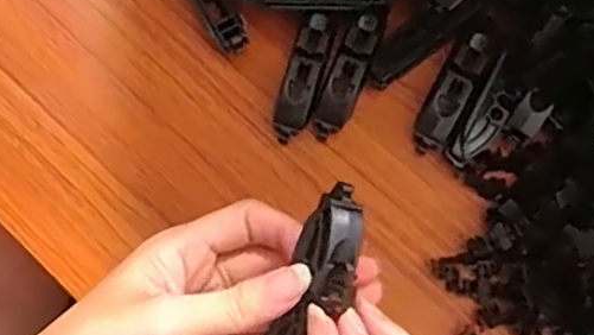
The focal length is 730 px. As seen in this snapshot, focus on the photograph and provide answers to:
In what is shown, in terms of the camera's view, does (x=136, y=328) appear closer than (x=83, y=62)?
Yes

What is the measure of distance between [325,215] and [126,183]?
0.130 meters

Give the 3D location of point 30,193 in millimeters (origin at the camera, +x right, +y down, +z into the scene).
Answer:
(-133, 13, 359)

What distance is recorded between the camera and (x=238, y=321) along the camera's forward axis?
269 mm

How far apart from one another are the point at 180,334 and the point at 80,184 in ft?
0.422

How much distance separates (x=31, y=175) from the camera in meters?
0.361

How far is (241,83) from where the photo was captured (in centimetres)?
37.9

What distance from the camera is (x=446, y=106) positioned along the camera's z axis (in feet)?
1.196

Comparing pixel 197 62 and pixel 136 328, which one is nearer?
pixel 136 328

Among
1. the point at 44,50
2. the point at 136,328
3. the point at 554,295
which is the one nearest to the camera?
the point at 136,328

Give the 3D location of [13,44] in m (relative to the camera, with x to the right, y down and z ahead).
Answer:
(-0.149, -0.065, 0.377)

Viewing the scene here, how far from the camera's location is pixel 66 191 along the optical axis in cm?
35.7

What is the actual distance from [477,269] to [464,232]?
0.064 ft

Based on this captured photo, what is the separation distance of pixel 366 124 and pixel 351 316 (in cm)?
14.1

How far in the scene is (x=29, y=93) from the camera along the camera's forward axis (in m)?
0.372

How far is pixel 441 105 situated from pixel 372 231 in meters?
0.072

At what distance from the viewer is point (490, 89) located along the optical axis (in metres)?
0.368

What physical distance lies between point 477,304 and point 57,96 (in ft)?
0.775

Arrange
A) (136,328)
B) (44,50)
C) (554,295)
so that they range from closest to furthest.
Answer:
(136,328)
(554,295)
(44,50)

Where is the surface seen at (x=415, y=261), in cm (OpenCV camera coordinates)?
(5.8, 4.7, 36.1)

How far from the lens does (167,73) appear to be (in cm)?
37.9

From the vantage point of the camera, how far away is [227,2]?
37.8cm

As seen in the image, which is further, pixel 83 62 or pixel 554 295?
pixel 83 62
